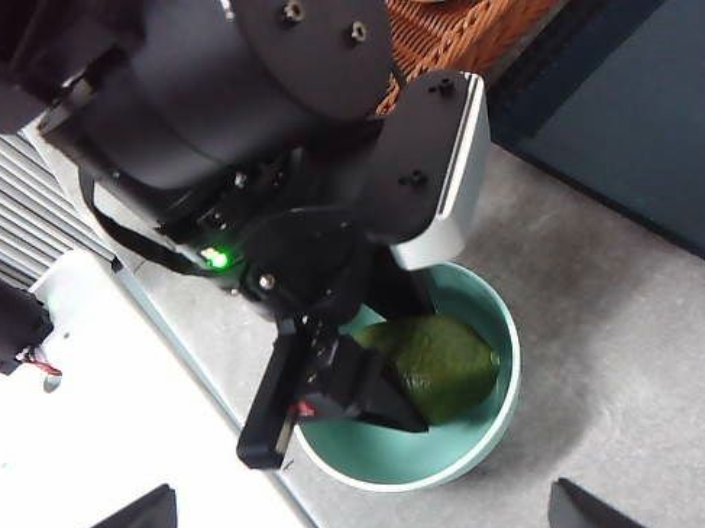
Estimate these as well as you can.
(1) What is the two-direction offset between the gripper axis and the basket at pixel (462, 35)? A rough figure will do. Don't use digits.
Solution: six centimetres right, ten centimetres up
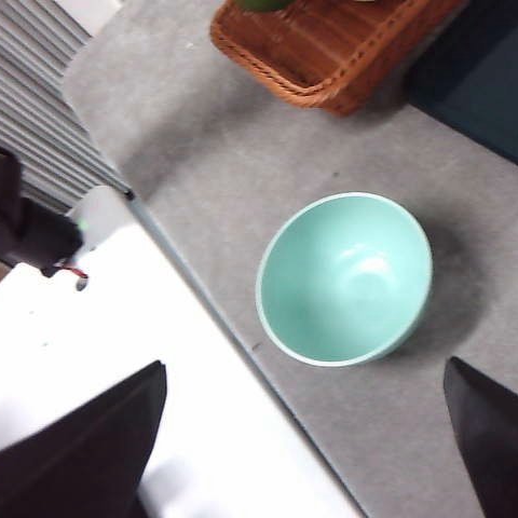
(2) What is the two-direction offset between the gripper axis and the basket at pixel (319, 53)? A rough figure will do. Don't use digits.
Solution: one centimetre right, nine centimetres up
